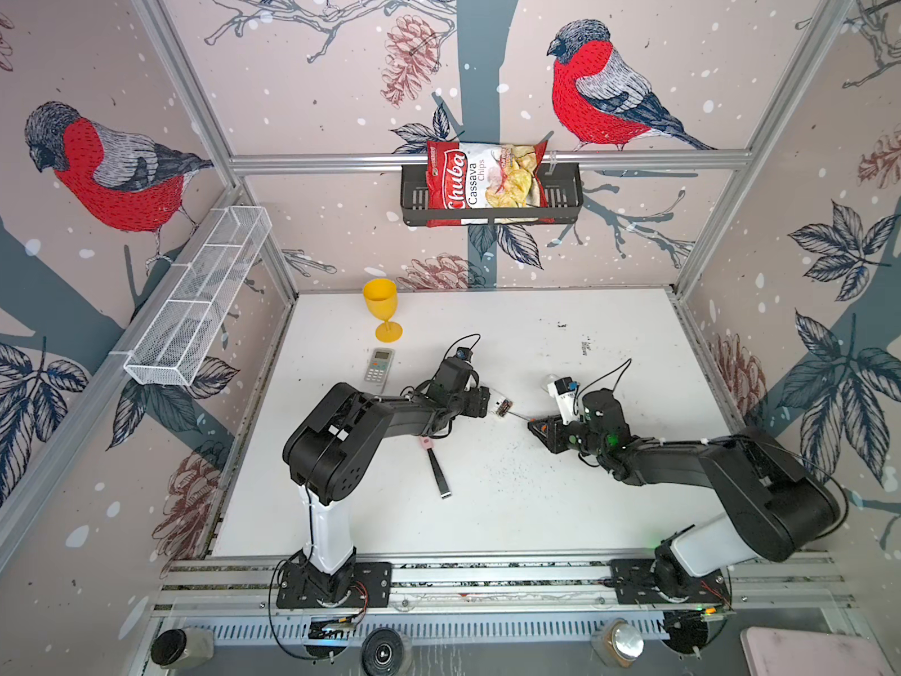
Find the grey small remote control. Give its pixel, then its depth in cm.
(380, 364), 105.9 cm
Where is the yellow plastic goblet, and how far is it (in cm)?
(381, 294), 104.8 cm
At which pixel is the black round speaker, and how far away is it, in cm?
(382, 652), 59.0 cm
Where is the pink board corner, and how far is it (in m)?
(771, 650), 0.664 m
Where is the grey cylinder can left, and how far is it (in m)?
(182, 646), 0.616 m
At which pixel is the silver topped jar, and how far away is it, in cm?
(617, 643), 60.2 cm
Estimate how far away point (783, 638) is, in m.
0.670
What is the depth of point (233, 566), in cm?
78.2
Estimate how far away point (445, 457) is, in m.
0.896
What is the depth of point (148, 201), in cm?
74.4
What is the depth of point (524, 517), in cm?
84.2
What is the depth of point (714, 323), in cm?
112.5
